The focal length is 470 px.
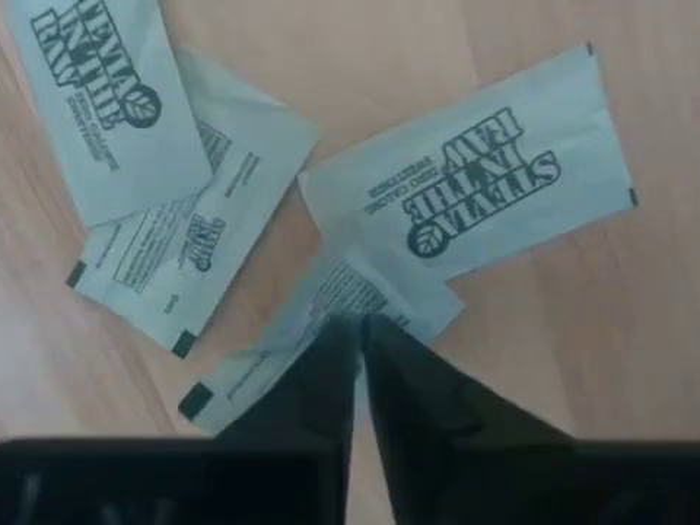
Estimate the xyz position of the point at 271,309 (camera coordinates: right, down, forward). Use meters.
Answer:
(-0.018, 0.011, 0.109)

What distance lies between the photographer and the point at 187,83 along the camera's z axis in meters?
0.096

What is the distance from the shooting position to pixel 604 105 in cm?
9.6

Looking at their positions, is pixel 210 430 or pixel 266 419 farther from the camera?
pixel 210 430

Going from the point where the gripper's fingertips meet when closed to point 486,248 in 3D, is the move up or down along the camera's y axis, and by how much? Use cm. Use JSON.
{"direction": "up", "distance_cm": 2.1}

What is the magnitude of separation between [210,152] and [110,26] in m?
0.031

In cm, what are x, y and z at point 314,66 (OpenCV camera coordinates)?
(-0.7, -3.9, 9.5)

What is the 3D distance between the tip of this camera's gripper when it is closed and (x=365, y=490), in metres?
0.041

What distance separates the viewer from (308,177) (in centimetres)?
10.0

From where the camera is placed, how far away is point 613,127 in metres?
0.097

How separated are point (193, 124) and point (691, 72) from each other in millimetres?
97

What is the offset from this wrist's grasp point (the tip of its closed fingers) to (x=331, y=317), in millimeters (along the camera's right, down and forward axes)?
(-7, -6, -2)

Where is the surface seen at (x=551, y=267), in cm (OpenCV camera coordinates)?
(4.3, 0.1, 10.5)

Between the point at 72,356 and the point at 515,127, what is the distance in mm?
114

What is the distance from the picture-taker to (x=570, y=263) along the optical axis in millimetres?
105

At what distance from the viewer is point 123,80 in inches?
3.74

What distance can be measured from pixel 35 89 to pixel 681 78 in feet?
0.424

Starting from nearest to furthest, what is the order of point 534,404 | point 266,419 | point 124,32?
point 266,419, point 124,32, point 534,404

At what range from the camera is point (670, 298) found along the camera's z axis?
107 millimetres

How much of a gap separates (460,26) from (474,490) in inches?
3.16

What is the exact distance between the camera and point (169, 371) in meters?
0.113

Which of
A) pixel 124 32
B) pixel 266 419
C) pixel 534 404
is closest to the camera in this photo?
pixel 266 419

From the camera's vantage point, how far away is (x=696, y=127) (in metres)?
0.097

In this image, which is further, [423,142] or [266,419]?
[423,142]

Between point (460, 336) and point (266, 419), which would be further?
point (460, 336)

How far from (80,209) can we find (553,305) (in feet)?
0.350

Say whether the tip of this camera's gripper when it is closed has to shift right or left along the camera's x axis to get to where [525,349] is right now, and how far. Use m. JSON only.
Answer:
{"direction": "right", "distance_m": 0.037}
